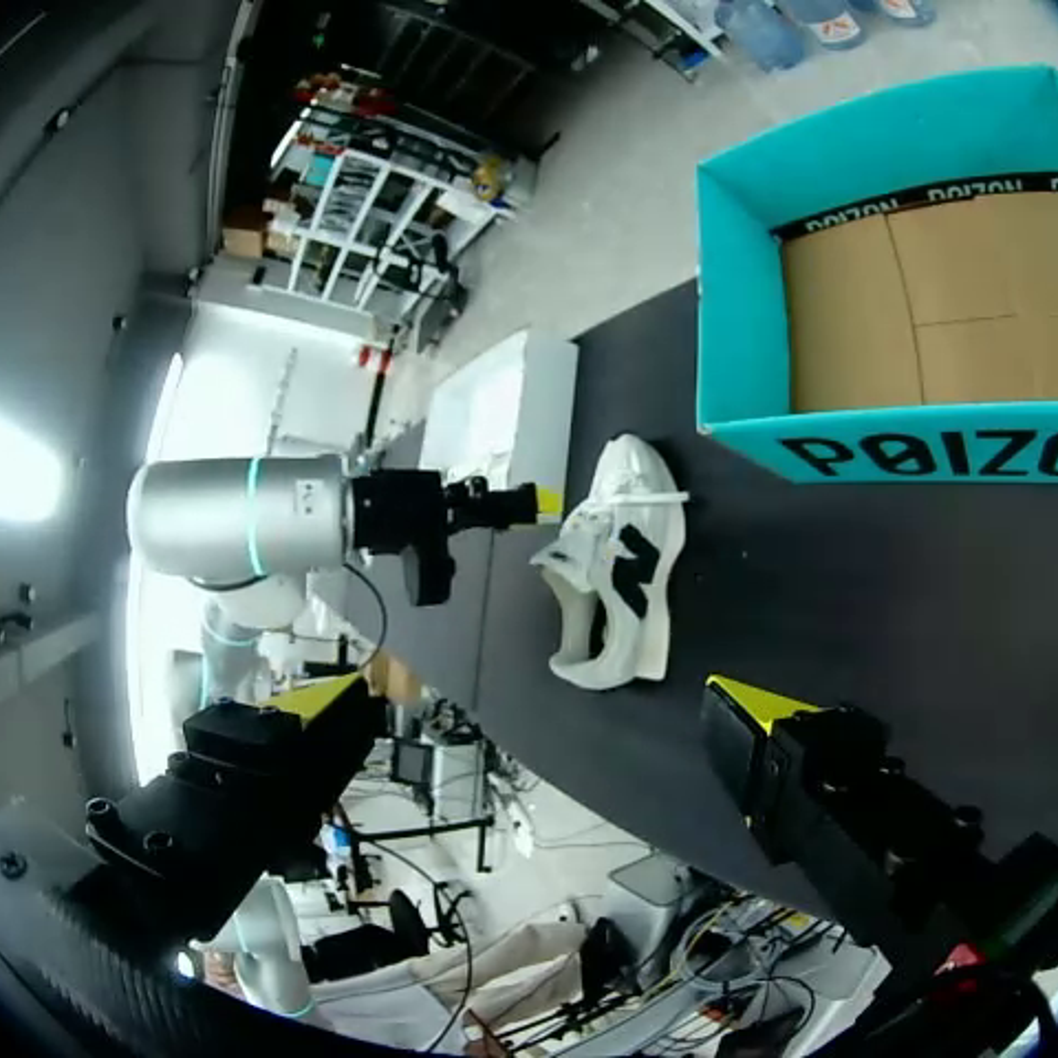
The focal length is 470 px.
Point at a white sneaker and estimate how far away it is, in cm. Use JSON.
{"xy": [620, 541], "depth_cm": 48.0}
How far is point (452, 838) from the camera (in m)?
2.325
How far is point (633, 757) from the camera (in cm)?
49.9
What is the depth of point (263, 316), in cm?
410.6
